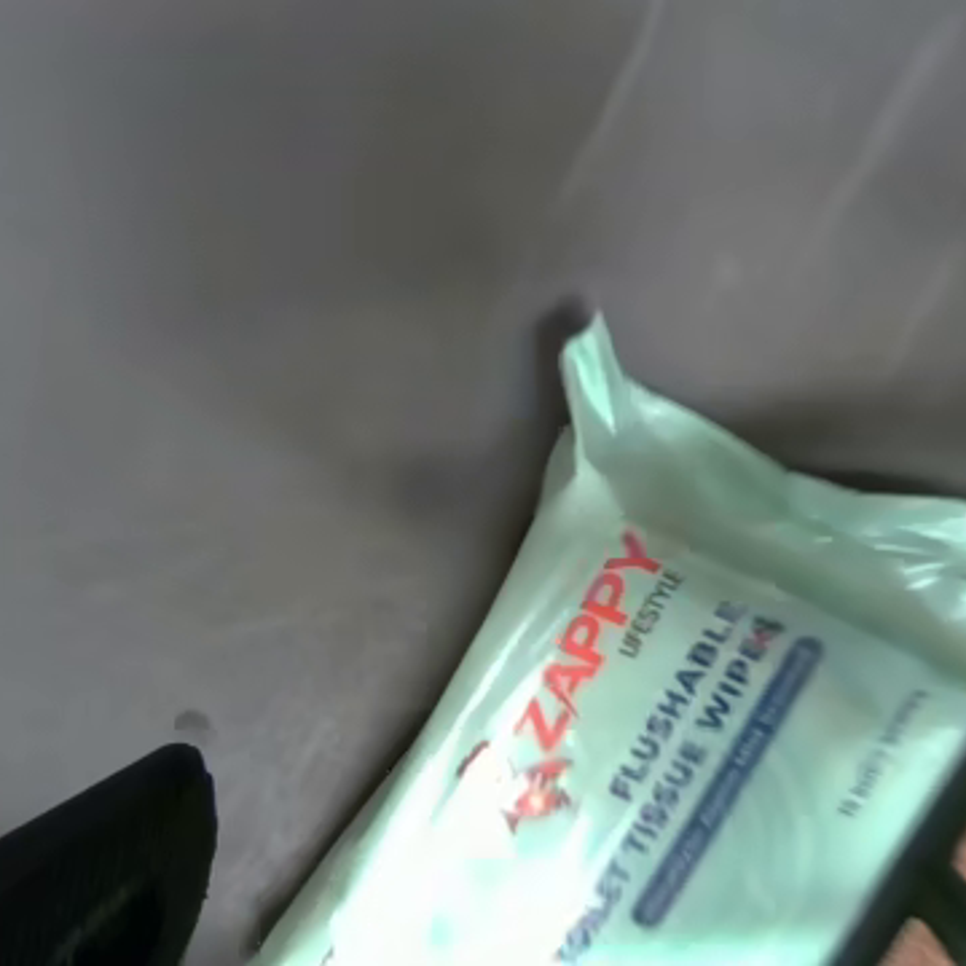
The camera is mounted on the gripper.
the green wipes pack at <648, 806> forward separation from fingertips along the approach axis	2.6 centimeters
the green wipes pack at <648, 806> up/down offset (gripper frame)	2.9 centimeters down
